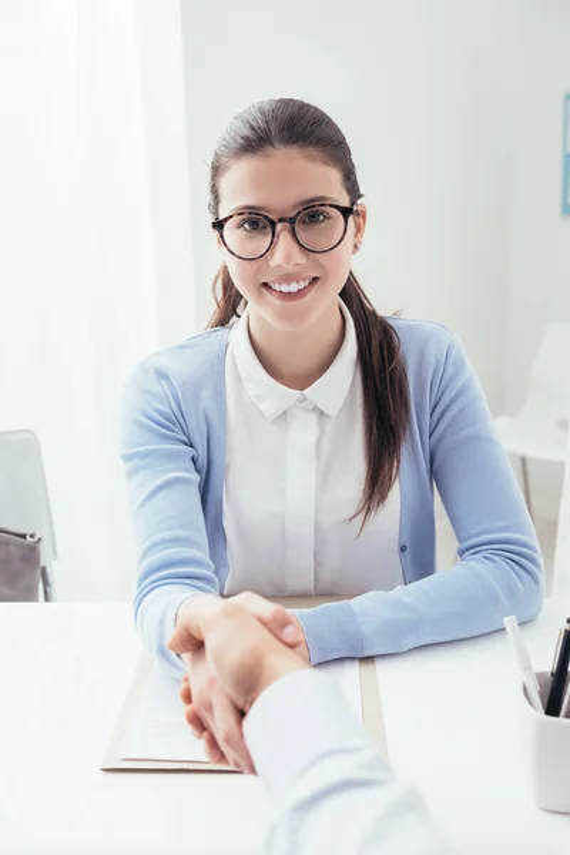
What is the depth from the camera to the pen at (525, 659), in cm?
80.6
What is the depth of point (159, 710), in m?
0.89
